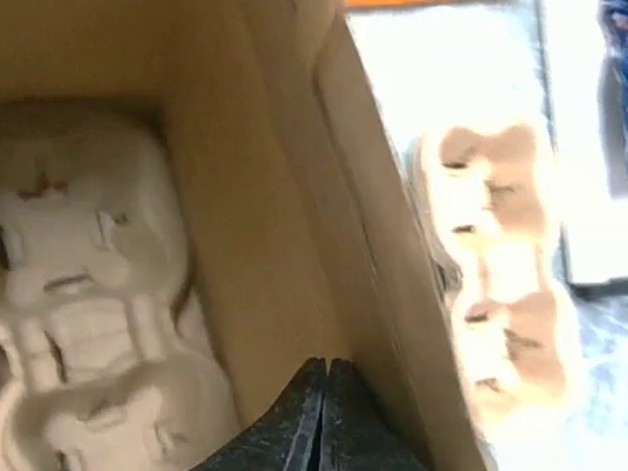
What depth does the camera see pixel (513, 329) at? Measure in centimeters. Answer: Approximately 45.5cm.
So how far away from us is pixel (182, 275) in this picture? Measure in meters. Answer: About 0.314m.
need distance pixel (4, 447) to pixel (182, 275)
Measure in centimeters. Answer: About 10.6cm, straight-line.
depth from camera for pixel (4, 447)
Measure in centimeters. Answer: Close to 27.3cm.
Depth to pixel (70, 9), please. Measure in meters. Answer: About 0.232m from the camera.
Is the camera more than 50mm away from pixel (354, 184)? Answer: yes
